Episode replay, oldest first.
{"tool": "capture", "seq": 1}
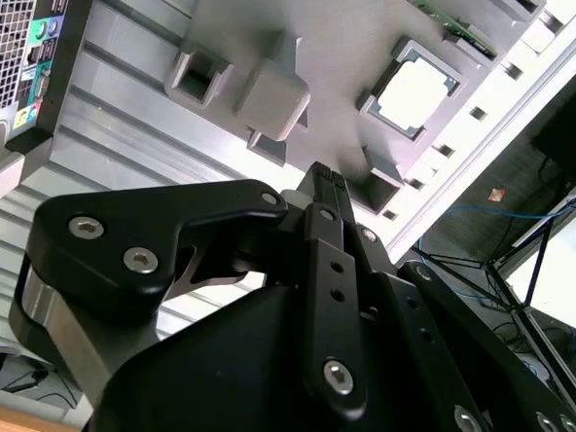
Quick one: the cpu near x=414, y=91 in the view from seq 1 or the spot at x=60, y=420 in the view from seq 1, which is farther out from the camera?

The spot at x=60, y=420 in the view from seq 1.

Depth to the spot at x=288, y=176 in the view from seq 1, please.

It's about 35.7 centimeters away.

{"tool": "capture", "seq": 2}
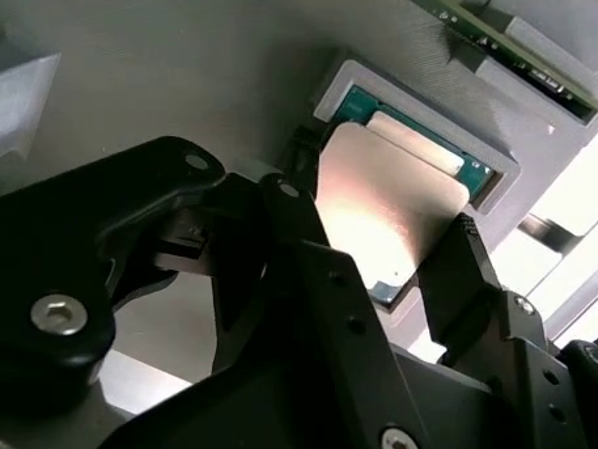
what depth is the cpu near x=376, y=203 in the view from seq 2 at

The cpu near x=376, y=203 in the view from seq 2 sits about 14.4 centimeters away.

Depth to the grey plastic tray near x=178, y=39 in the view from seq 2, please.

14.2 centimeters from the camera.

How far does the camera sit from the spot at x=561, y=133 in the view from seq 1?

That's 112.6 centimeters.

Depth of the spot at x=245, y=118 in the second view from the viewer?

15.1 centimeters.

